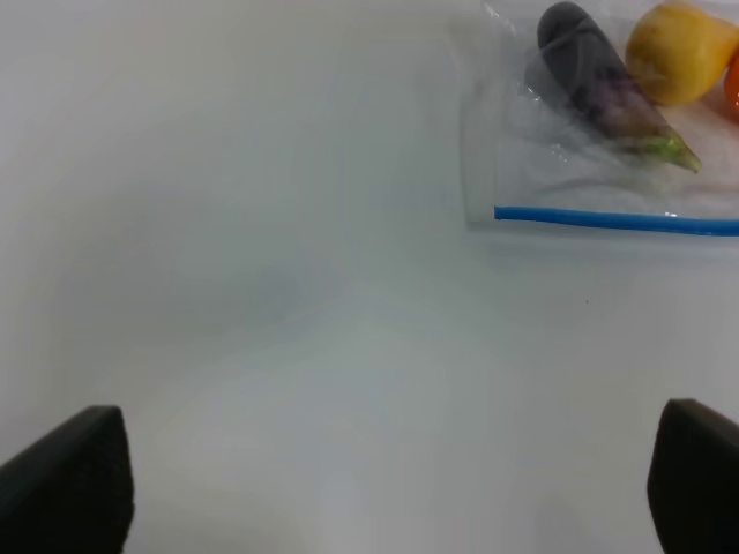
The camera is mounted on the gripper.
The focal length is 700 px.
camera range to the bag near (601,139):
40.2 cm.
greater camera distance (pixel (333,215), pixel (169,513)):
Pixel (333,215).
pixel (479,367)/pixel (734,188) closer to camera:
Pixel (479,367).
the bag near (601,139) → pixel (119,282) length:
27.3 cm.
